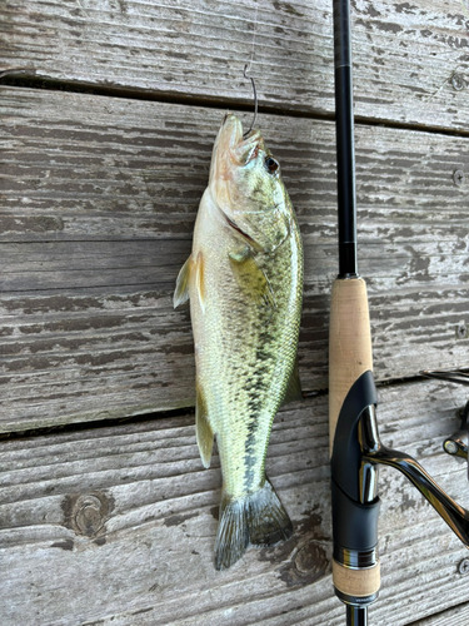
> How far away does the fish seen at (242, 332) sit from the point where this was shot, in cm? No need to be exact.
about 36 cm
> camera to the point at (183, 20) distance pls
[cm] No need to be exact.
about 39 cm
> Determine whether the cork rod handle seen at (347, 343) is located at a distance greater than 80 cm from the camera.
no
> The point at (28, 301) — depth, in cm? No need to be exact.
about 36 cm
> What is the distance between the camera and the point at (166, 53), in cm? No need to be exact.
about 38 cm
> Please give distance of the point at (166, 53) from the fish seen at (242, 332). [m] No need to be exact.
about 0.17 m
